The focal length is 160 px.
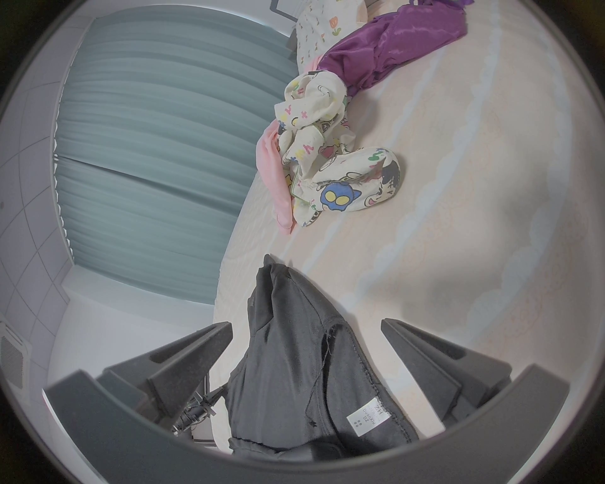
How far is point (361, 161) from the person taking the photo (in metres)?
0.13

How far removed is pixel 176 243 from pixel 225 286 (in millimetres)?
1221

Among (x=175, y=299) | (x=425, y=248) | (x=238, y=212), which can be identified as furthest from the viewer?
(x=175, y=299)

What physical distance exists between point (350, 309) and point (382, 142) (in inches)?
6.97

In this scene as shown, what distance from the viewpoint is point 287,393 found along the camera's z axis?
15.9cm

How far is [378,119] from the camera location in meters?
0.16

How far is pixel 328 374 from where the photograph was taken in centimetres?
12.8

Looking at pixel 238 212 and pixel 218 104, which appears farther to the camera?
pixel 238 212

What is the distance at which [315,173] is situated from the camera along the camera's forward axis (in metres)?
0.19

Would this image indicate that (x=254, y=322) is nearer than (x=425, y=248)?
No

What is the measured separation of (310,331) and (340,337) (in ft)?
0.14

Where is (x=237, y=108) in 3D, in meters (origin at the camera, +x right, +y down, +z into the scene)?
(-0.512, -1.052, 1.010)

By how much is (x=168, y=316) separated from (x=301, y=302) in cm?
268.3

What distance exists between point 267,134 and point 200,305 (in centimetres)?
272.0

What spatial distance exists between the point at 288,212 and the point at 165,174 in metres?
1.58

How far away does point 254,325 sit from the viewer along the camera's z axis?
280 millimetres

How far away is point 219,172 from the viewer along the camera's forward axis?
1.28m

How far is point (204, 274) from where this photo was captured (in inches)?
76.59

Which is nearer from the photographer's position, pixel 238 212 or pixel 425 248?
pixel 425 248

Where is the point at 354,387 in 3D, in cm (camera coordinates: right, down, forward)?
(4.3, 11.9, 10.3)

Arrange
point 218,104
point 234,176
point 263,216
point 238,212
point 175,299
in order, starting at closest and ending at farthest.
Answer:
point 263,216
point 218,104
point 234,176
point 238,212
point 175,299

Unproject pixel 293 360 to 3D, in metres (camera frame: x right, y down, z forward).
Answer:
(-0.010, 0.138, 0.165)

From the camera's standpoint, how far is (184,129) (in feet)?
3.19
